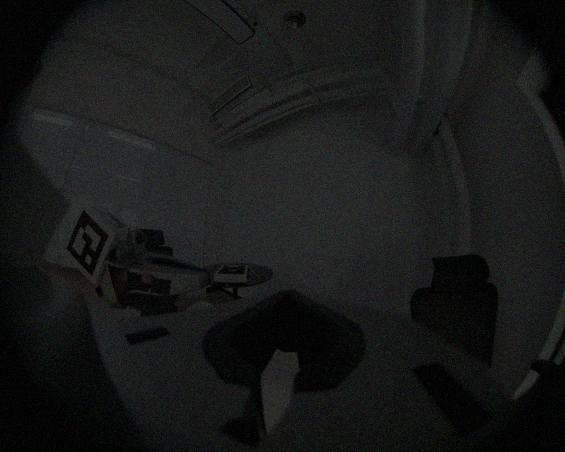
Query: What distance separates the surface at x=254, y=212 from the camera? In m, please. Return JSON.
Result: {"result_m": 2.00}
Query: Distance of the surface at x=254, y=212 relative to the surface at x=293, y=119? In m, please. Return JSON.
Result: {"result_m": 1.63}
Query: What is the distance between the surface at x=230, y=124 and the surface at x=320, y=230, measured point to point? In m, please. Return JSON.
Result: {"result_m": 2.10}
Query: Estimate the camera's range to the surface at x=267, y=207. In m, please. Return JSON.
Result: {"result_m": 1.89}
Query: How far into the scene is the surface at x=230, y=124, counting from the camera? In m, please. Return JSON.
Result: {"result_m": 1.76}
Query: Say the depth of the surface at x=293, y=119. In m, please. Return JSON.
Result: {"result_m": 1.83}
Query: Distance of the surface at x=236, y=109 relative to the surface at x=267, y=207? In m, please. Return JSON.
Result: {"result_m": 1.59}
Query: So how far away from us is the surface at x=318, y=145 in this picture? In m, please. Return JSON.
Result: {"result_m": 1.59}
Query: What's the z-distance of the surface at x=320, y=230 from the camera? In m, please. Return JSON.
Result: {"result_m": 1.50}
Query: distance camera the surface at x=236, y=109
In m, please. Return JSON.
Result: {"result_m": 1.56}
